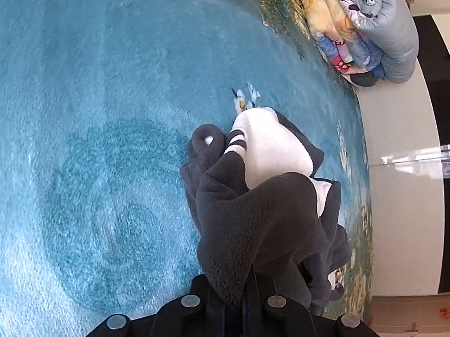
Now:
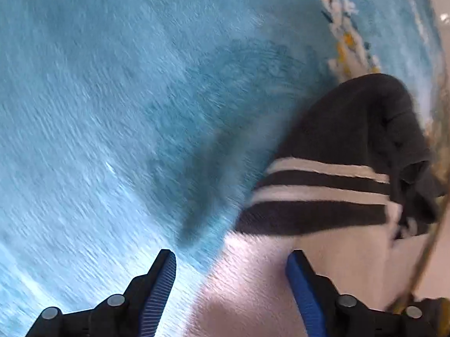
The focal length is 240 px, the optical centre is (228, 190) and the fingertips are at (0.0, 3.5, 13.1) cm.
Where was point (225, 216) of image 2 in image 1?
[95, 242]
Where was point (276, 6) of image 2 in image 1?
[191, 107]
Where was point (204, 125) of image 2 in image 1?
[101, 166]
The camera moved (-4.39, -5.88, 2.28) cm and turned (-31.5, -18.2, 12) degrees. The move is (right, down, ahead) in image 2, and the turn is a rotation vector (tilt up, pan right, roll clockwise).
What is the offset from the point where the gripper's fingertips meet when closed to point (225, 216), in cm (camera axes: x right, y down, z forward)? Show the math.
Match in image 1: (95, 242)
Lens distortion: too large to triangulate
Depth ≈ 16.2 cm
Right of the camera = (x − centre x) × depth ÷ focal length = (225 − 228) × 16.2 ÷ 240 = -0.2 cm
Down from the camera = (y − centre y) × depth ÷ focal length = (216 − 190) × 16.2 ÷ 240 = 1.8 cm
Offset = (right, down, depth) − fingertips = (-0.2, 1.8, 16.2) − (0.0, 3.5, 13.1) = (-0.2, -1.7, 3.1) cm
Between the fingers? no
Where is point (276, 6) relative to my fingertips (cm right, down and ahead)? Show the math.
Match in image 1: (191, 107)
Lens distortion: too large to triangulate
Depth ≈ 15.5 cm
Right of the camera ≈ 4.0 cm
Down from the camera ≈ -15.5 cm
Offset = (right, down, depth) − fingertips = (4.0, -15.5, 15.5) − (0.0, 3.5, 13.1) = (4.0, -19.0, 2.4) cm
Between the fingers? no
